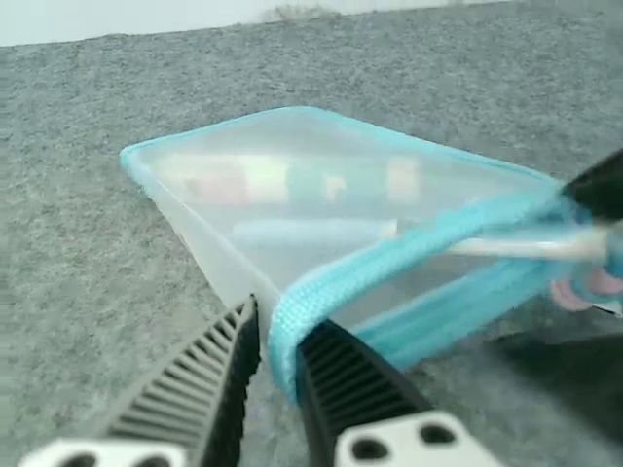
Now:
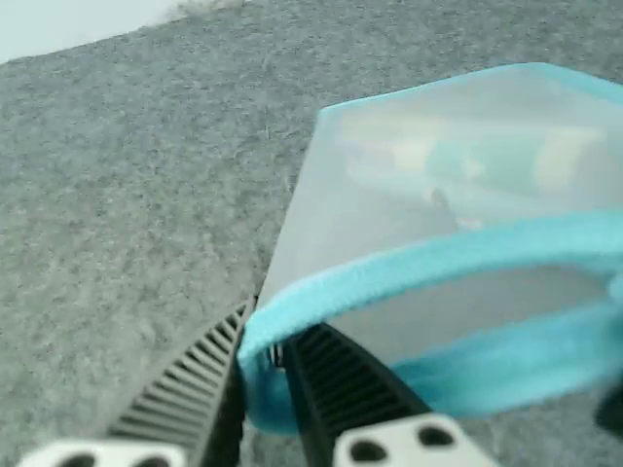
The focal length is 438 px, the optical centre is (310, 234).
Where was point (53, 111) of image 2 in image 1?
[143, 88]
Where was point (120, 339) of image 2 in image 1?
[182, 319]
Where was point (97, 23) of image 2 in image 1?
[197, 13]
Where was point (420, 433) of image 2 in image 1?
on the gripper
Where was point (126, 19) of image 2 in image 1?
[224, 14]
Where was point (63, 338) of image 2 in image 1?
[127, 307]
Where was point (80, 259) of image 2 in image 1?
[152, 234]
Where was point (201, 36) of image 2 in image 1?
[294, 41]
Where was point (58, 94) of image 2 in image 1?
[150, 74]
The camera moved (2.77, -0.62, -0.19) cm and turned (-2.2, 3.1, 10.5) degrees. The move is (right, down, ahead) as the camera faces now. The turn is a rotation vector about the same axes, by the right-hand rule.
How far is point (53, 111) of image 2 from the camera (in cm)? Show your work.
Match in image 1: (143, 88)
Lens distortion: small
With the camera's turn undone = (143, 88) rotated by (2.2, -3.1, -10.5) degrees = (87, 102)
Shift in x = 87 - 53 = 34 px
Pixels from centre = 87 - 310 = -223 px
Depth = (focal length * move right - pixels from centre * move ahead) / shift = (438 * 2.77 - (-223) * (-0.19)) / 34 = (1213.26 - 42.37) / 34 = 1170.89 / 34 = 34.4 cm
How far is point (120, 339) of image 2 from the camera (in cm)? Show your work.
Match in image 1: (182, 319)
Lens distortion: small
With the camera's turn undone = (182, 319) rotated by (2.2, -3.1, -10.5) degrees = (173, 327)
Shift in x = 173 - 120 = 53 px
Pixels from centre = 173 - 310 = -137 px
Depth = (focal length * move right - pixels from centre * move ahead) / shift = (438 * 2.77 - (-137) * (-0.19)) / 53 = (1213.26 - 26.03) / 53 = 1187.23 / 53 = 22.4 cm
